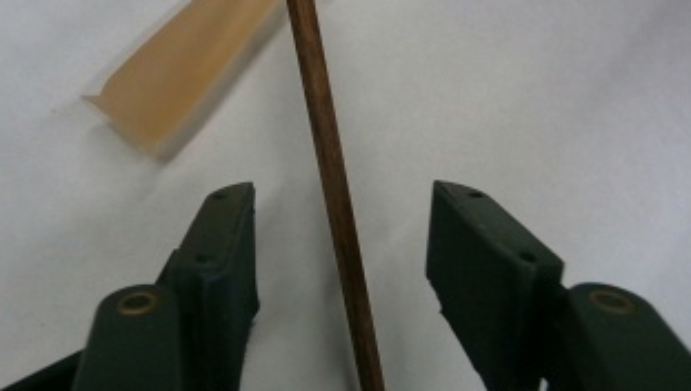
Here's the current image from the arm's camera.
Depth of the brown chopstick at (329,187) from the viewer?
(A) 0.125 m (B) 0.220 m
A
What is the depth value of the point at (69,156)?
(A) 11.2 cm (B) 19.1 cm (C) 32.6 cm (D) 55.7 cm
A
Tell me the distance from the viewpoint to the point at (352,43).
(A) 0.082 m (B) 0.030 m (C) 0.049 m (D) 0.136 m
D
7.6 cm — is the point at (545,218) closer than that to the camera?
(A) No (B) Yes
A
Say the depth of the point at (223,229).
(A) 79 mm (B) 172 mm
A
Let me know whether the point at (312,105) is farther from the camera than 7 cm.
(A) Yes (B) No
A
